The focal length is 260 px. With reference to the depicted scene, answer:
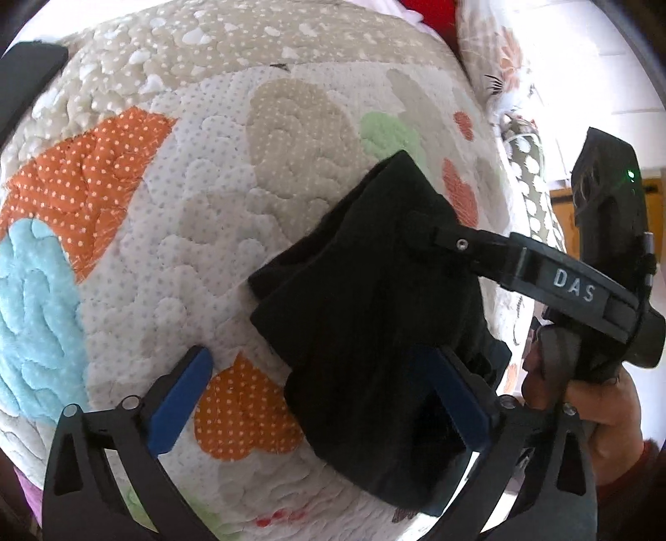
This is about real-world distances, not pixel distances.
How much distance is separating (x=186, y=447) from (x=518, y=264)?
16.0 centimetres

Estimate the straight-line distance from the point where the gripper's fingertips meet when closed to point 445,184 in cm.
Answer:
19.9

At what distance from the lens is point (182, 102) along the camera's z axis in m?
0.093

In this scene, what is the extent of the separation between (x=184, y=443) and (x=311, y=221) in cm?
12.9

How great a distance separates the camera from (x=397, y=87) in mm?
196

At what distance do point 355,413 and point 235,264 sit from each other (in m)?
0.094

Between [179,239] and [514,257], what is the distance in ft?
0.435

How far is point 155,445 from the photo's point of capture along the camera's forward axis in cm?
5.0

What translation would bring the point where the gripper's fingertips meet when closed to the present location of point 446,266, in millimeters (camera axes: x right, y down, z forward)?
(73, -38, 5)

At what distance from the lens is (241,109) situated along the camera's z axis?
11.1 centimetres

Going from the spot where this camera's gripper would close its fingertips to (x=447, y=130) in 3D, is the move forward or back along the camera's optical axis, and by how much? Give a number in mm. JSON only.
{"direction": "forward", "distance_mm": 114}

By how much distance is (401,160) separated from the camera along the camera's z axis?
12.9 cm

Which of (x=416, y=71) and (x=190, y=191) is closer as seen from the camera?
(x=190, y=191)

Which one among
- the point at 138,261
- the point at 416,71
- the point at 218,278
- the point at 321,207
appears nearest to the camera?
the point at 138,261

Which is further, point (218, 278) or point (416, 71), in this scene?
point (416, 71)

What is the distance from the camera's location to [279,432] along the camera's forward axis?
114mm

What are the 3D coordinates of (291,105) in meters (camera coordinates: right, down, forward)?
(-0.017, -0.098, 0.129)

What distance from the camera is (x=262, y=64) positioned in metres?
0.117

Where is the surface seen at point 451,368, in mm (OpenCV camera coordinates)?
(50, 37, 84)

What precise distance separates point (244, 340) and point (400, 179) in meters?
0.114

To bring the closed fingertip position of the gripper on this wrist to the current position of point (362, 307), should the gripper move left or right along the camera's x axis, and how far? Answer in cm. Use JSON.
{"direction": "right", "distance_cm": 2.0}

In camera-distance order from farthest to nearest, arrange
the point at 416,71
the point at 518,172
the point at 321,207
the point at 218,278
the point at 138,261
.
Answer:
the point at 518,172 > the point at 416,71 > the point at 321,207 > the point at 218,278 > the point at 138,261

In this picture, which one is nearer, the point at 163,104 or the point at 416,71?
the point at 163,104

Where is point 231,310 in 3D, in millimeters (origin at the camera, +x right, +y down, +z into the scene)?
(-39, 17, 107)

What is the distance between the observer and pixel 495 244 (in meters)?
0.085

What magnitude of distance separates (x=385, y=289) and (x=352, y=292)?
0.019 m

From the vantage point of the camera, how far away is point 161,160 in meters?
0.090
